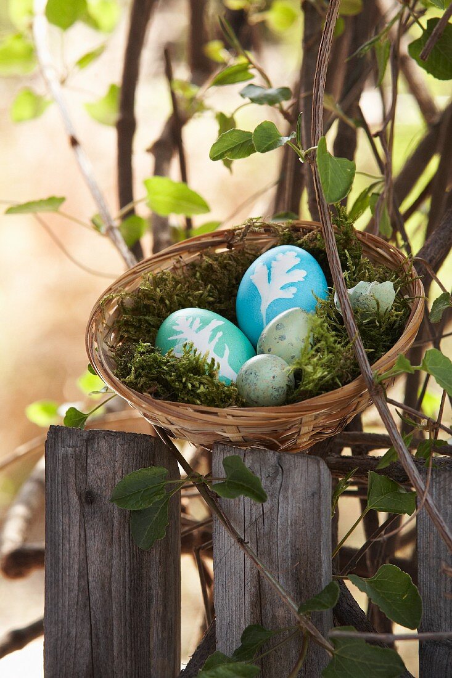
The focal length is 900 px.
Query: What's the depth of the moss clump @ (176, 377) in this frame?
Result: Its depth is about 47.0 centimetres.
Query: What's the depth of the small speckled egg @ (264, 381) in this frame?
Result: Its depth is about 45.1 centimetres.
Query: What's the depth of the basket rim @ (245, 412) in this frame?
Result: Its depth is about 41.2 centimetres.
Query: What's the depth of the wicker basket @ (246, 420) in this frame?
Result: Its depth is about 41.5 centimetres.
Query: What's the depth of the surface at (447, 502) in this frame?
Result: Its depth is about 42.2 centimetres.
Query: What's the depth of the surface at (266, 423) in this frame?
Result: Its depth is about 41.5 centimetres.
